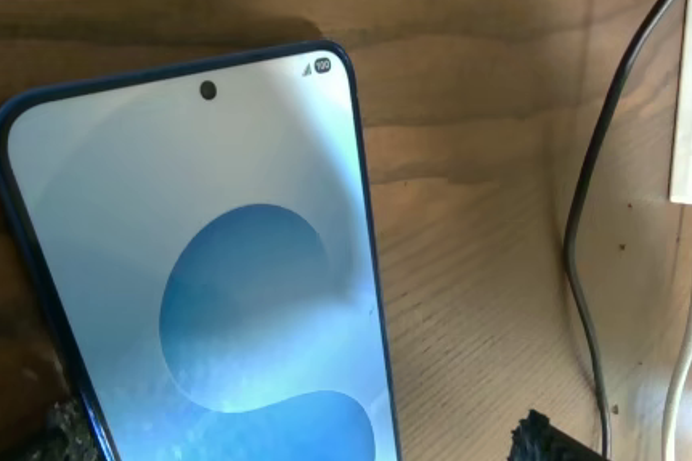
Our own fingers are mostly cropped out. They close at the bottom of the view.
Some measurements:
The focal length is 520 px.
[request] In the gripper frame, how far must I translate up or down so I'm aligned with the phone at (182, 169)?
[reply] Up 47 mm.
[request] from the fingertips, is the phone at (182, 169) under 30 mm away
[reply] No.
